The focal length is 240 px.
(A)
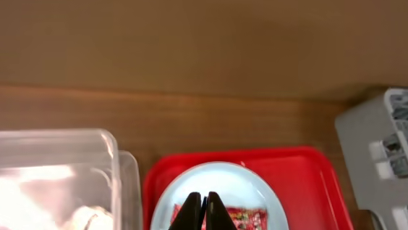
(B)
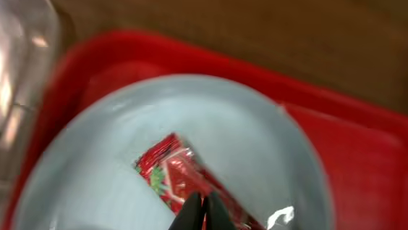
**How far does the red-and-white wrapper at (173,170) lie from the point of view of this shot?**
The red-and-white wrapper at (173,170) sits 14.5 cm from the camera.

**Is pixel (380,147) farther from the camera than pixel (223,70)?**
yes

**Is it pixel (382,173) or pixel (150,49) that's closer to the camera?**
Between pixel (382,173) and pixel (150,49), the one closer to the camera is pixel (150,49).

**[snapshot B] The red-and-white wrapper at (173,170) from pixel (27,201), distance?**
The segment joining the red-and-white wrapper at (173,170) and pixel (27,201) has a length of 7.6 cm.

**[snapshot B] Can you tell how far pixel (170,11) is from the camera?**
The depth of pixel (170,11) is 16.9 cm.

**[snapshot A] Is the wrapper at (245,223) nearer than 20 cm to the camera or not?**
no

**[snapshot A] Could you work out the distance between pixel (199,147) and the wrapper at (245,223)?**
As the crow flies, pixel (199,147) to the wrapper at (245,223) is 12.5 cm.

